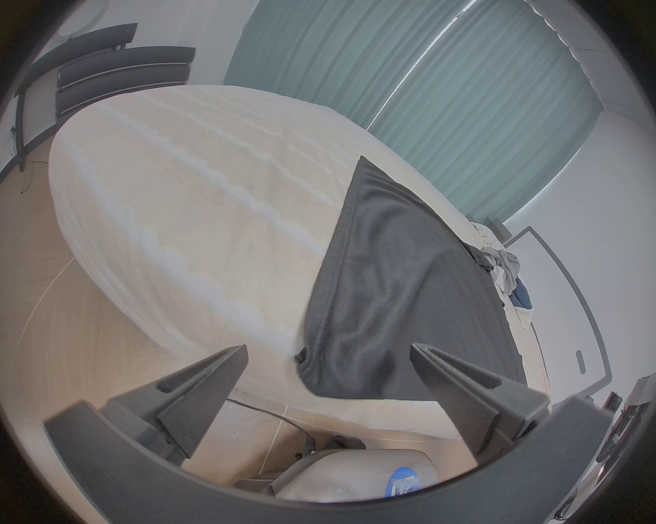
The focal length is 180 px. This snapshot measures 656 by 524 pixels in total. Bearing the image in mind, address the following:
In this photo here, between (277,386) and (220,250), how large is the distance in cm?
10.0

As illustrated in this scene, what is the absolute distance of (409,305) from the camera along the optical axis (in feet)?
0.49

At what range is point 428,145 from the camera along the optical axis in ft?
4.07

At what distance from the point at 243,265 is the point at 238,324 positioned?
36 millimetres

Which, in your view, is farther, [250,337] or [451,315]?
[451,315]

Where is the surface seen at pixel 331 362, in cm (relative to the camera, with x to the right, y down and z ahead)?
(0.3, 6.0, 9.7)

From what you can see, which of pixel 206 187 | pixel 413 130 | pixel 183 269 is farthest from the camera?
pixel 413 130

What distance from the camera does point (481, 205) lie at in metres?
1.41

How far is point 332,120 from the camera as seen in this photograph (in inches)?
25.24

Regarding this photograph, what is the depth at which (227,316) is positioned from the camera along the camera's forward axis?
0.309 ft

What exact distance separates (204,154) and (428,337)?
0.900 feet

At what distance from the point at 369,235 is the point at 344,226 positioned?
0.03m

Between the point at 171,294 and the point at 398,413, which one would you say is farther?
the point at 398,413

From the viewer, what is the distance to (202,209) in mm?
108

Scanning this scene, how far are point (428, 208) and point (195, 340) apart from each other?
1.710 feet

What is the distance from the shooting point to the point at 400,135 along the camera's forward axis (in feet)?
4.14

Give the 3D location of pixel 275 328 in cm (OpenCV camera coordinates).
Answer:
(-3.0, 3.9, 9.9)

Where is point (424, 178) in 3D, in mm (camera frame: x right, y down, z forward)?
(703, -597, 1098)

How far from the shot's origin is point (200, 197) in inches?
4.38

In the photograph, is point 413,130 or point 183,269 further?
point 413,130

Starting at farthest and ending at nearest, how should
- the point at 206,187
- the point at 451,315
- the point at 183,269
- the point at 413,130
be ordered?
the point at 413,130 → the point at 451,315 → the point at 206,187 → the point at 183,269

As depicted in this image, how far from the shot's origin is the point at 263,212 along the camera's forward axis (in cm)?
13.5

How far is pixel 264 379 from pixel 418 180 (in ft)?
3.12
